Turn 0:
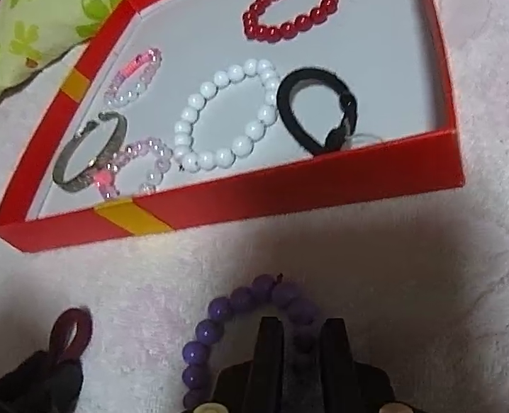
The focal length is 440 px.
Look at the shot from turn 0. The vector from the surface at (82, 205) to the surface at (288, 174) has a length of 153 millimeters.
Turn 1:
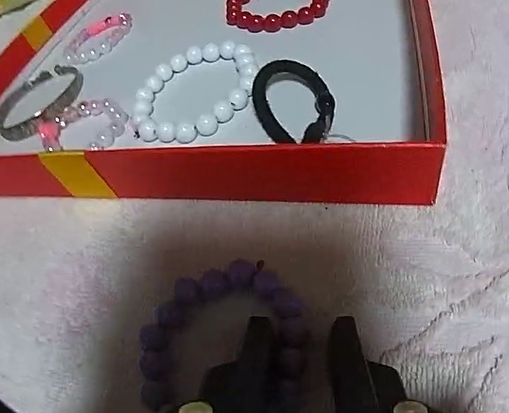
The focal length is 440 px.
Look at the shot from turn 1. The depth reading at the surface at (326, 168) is 138 millimeters.
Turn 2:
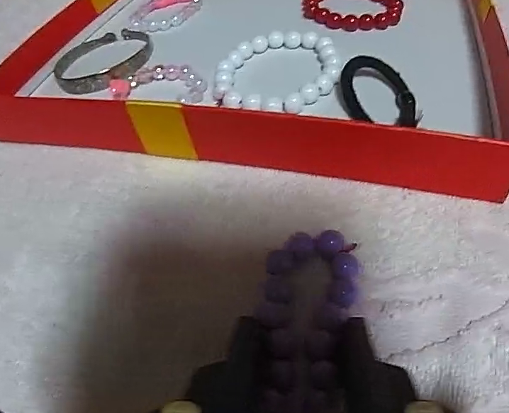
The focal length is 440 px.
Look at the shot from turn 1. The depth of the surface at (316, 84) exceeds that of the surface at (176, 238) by 24 millimeters.
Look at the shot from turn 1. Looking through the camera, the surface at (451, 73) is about 190 millimeters away.
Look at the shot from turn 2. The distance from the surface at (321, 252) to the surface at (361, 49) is 131 millimeters.
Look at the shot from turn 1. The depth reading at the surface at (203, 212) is 164 millimeters.
